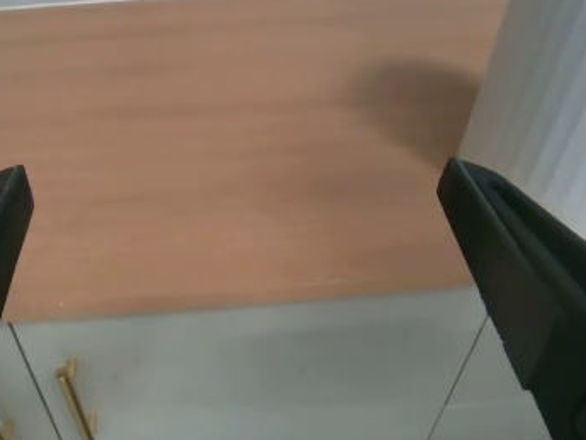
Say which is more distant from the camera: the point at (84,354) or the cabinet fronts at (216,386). The cabinet fronts at (216,386)
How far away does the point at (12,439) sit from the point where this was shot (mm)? About 493 mm
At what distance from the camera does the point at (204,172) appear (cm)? About 49.5 cm
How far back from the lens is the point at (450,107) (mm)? About 609 mm
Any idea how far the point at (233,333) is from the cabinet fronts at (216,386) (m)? About 0.086 m
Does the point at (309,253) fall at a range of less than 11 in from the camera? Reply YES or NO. NO
